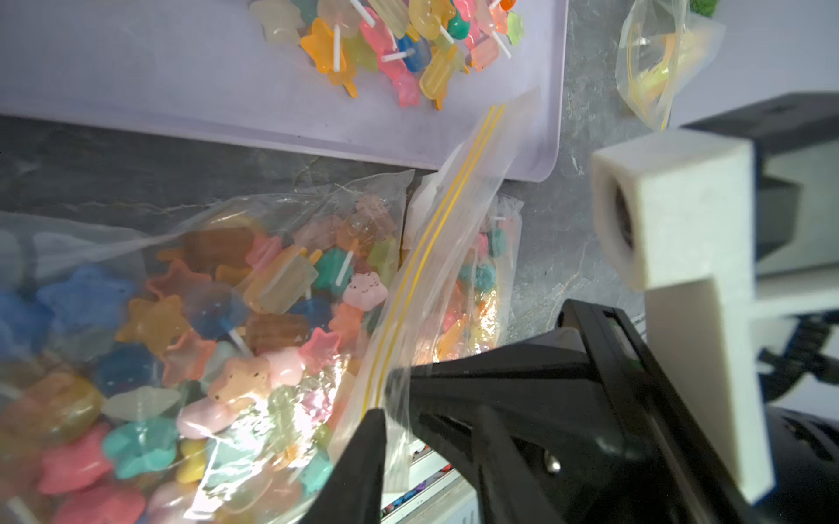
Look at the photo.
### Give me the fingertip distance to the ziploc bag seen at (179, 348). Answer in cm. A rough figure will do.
roughly 10cm

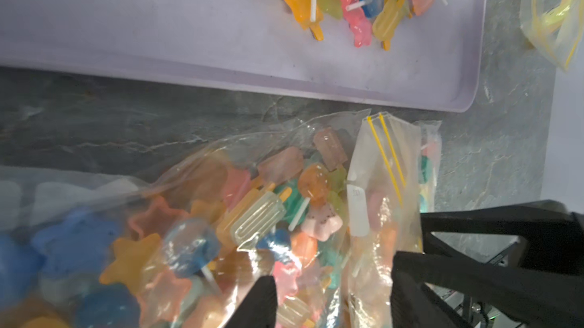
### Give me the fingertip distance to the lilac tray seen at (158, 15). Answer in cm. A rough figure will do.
roughly 12cm

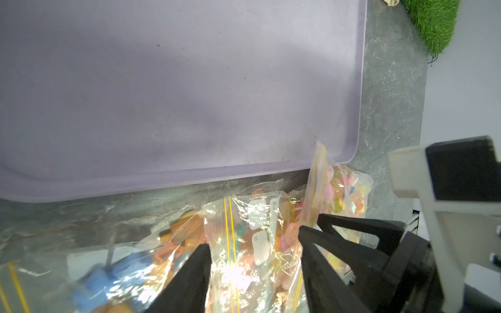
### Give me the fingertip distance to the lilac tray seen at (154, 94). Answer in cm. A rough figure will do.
roughly 12cm

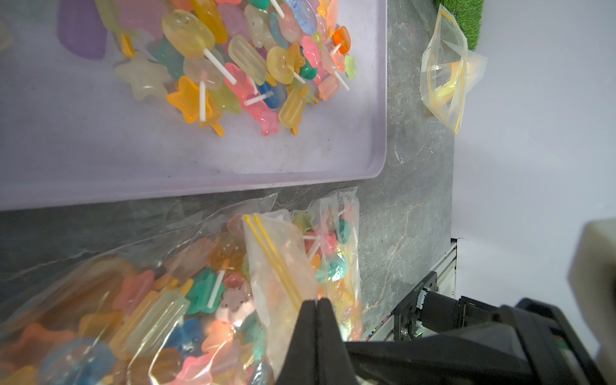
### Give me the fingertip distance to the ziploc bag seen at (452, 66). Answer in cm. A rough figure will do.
roughly 42cm

